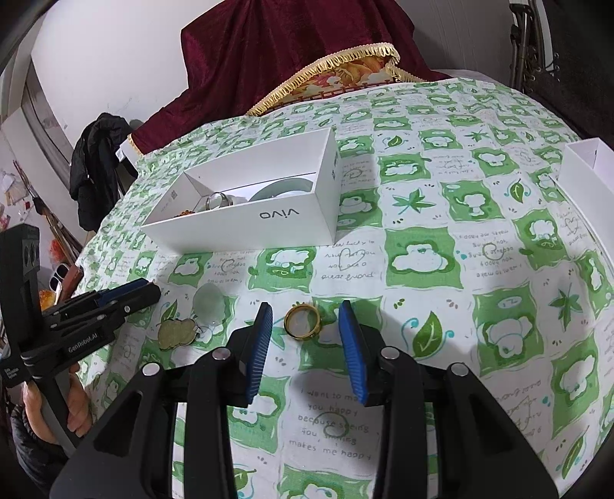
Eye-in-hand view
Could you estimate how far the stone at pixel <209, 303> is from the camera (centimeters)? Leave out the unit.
16.1
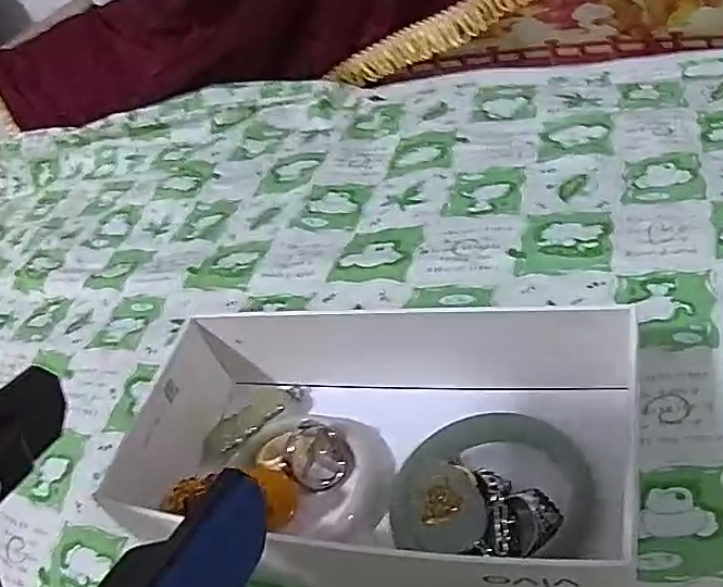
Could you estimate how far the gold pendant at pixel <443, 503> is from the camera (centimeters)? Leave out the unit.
21.6
